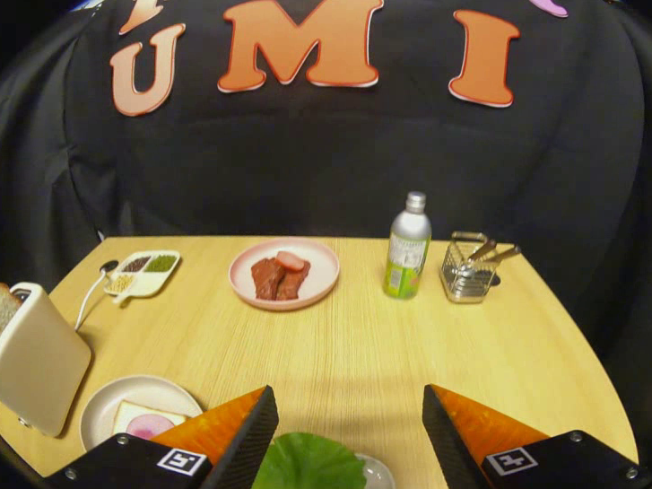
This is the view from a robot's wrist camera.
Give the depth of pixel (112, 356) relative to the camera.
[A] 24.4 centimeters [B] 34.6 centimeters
[B] 34.6 centimeters

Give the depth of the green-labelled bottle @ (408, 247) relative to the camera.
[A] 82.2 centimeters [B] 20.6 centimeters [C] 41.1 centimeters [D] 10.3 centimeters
[C] 41.1 centimeters

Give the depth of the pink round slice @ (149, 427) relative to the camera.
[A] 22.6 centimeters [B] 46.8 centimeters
[A] 22.6 centimeters

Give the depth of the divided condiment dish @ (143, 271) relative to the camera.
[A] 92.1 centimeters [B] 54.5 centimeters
[B] 54.5 centimeters

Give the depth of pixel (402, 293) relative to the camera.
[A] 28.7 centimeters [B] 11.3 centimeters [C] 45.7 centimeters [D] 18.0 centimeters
[C] 45.7 centimeters

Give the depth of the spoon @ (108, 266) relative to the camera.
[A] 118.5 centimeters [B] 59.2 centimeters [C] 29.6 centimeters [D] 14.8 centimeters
[B] 59.2 centimeters

